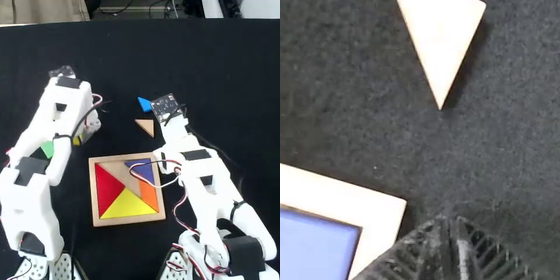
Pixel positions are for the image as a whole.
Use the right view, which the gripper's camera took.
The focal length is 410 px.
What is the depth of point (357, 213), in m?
0.129
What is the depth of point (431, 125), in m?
0.135
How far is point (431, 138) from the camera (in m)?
0.135
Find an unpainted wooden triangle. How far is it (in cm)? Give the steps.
Position in the image: (435, 23)
Edges: (410, 37), (485, 8)
Span in pixels = sqrt((485 - 410)^2 + (37 - 8)^2) = 80 px
Physical span: about 2.6 cm
Depth = focal length * physical span / span in pixels = 410 * 2.6 / 80 = 13.3 cm
